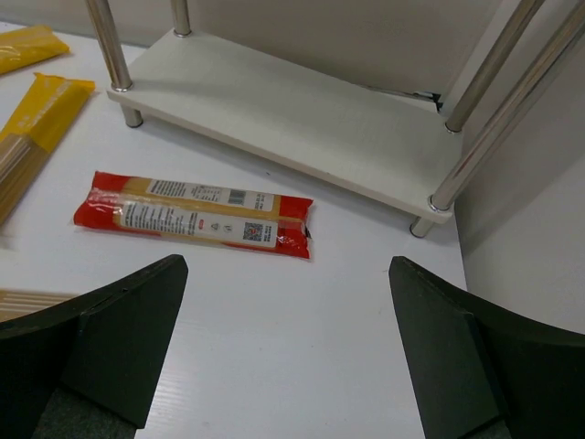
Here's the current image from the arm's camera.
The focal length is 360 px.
Can you tell how far the point at (547, 61) is from the camera in centimetres? Number only. 29.1
How far does the camera sit from the point at (147, 295) in centimetres? Number only. 11.4
I'm trying to tell which is farther from the camera, the point at (565, 380) or the point at (221, 269). point at (221, 269)
Quick one: depth of the point at (410, 60) in centimetres? Number only. 65.5
Which is further off, the point at (393, 96) or the point at (335, 377)? point at (393, 96)
How far are the point at (147, 295) and the point at (565, 380) from each other in centimetres? Number only. 10.8
